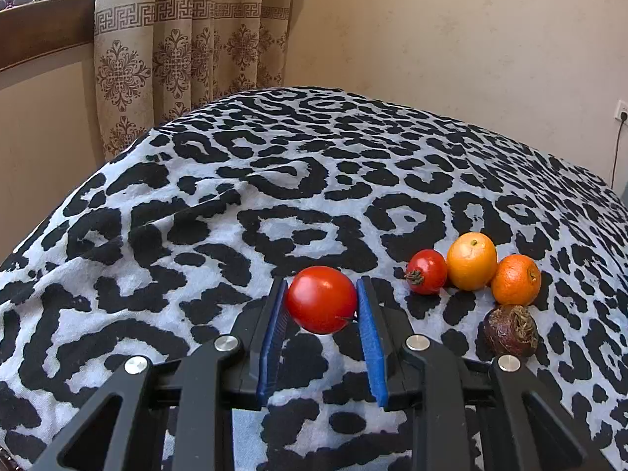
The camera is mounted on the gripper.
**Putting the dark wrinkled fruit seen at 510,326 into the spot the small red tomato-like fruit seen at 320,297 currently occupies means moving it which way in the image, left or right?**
left

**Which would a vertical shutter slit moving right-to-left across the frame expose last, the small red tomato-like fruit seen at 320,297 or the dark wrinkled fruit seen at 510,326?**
the small red tomato-like fruit

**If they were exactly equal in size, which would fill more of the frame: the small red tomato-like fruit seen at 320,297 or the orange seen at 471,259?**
the small red tomato-like fruit

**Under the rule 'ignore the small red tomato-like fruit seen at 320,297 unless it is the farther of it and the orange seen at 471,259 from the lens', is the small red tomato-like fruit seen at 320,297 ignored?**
yes

